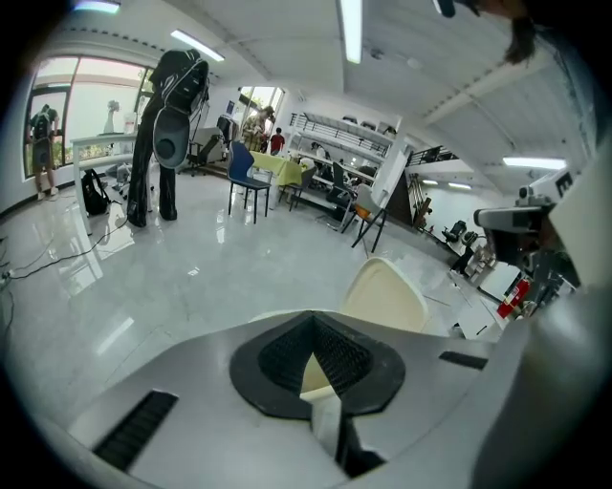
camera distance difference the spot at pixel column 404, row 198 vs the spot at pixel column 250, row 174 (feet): 12
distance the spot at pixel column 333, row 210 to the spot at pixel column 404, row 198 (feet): 16
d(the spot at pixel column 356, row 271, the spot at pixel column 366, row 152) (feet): 8
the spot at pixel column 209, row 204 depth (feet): 5
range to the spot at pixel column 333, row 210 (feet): 10
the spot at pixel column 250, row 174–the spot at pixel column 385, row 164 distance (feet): 9
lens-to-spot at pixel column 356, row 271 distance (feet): 5
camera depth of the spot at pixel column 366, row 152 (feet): 8
